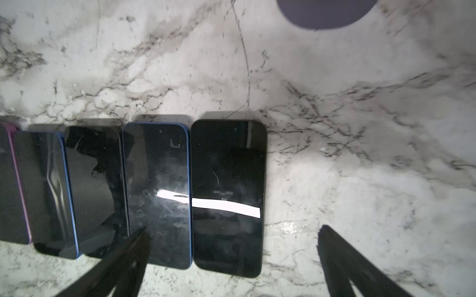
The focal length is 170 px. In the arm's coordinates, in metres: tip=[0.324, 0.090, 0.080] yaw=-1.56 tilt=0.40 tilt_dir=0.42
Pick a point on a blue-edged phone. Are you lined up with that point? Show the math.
Blue-edged phone: pixel (40, 155)
Spot straight below the gripper: (240, 192)
Gap right in the image ~ -0.228 m
Gap up in the image ~ 0.026 m
Image right, in the arm's axes = (cos(yaw), sin(yaw)) = (cos(-1.56), sin(-1.56)) = (0.011, -1.000)
Image up, in the arm's axes = (-sin(yaw), cos(yaw)) = (1.000, 0.011)
Move = gap right * image right + gap up * image up = -0.228 * (0.011, -1.000) + 0.026 * (1.000, 0.011) = (0.023, 0.228) m
New position = tip + move = (0.324, 0.090) + (0.023, 0.228) = (0.347, 0.318) m
Length of the move = sqrt(0.023**2 + 0.228**2) = 0.229 m
Lined up (within 0.02 m)? 0.229 >= 0.02, so no
